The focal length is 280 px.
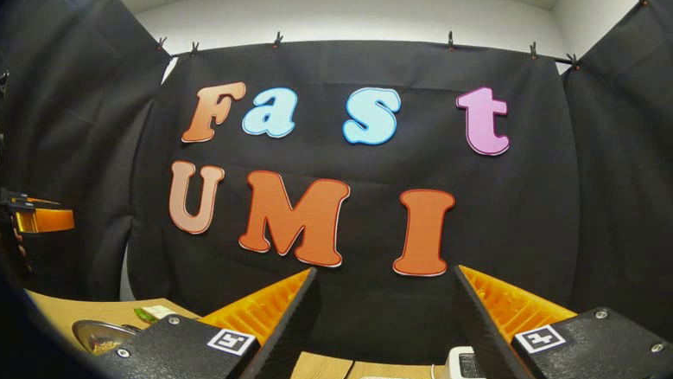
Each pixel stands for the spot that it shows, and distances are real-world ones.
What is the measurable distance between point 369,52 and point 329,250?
2.604ft

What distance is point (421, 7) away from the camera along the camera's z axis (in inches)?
55.73

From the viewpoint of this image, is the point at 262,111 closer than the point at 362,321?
No

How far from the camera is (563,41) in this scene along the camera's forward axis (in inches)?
44.07

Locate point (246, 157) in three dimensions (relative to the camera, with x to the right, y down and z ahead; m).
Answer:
(-0.302, -0.109, 0.885)

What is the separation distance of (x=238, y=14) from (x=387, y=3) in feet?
3.970

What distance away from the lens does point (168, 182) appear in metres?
0.972

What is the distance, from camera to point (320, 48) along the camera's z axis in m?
0.977

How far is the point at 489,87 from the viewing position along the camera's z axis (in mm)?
752

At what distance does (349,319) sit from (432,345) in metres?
0.264

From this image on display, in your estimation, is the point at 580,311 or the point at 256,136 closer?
the point at 580,311

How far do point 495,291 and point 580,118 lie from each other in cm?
94.2

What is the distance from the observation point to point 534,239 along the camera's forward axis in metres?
0.629

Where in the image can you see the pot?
(96, 335)

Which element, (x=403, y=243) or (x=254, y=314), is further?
(x=403, y=243)

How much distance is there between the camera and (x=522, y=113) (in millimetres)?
710

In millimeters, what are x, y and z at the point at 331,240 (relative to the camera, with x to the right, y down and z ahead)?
(-18, 162, 770)

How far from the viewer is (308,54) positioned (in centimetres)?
97.7
